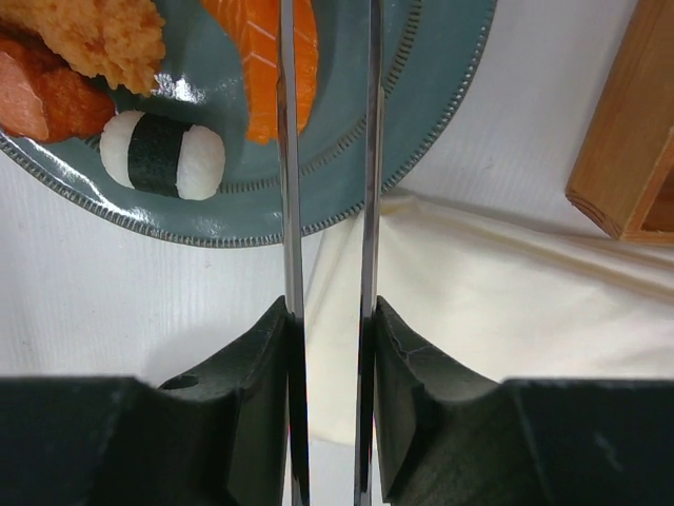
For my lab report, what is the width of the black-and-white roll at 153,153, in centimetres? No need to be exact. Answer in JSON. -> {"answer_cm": 3}
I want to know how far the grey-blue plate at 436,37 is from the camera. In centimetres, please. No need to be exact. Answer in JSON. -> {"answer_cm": 16}
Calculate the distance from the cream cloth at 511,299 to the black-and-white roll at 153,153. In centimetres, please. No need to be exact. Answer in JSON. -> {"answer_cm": 19}
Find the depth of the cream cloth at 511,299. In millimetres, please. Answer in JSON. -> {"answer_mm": 224}
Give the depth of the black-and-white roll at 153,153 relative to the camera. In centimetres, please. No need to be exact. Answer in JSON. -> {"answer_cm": 16}
